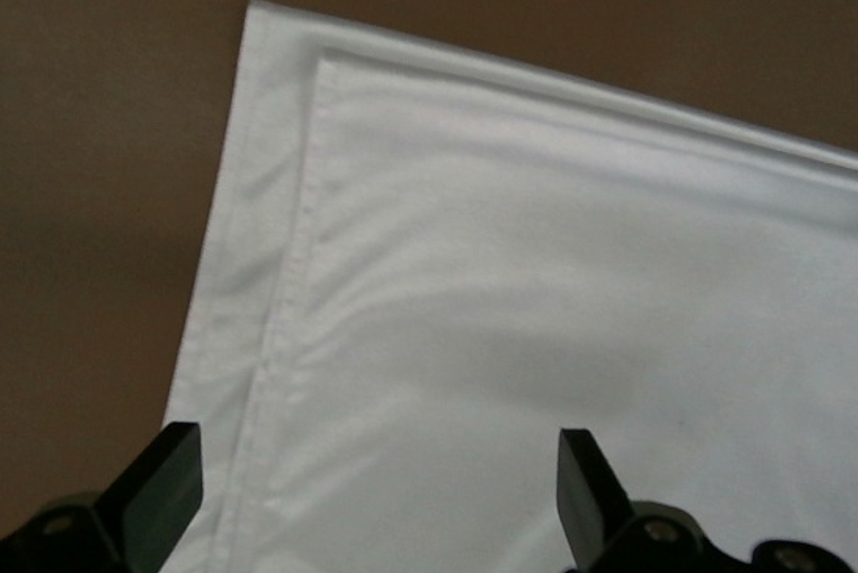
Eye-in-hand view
[request] Depth reading at the cloth @ [471, 255], in millimeters? A rough figure will do. Number only.
[reply] 332
[request] How far is the cloth @ [471, 255] displaced sideways from the gripper fingers, in millimeters? A rough figure will do. Number only. Count right as positive.
[reply] +38
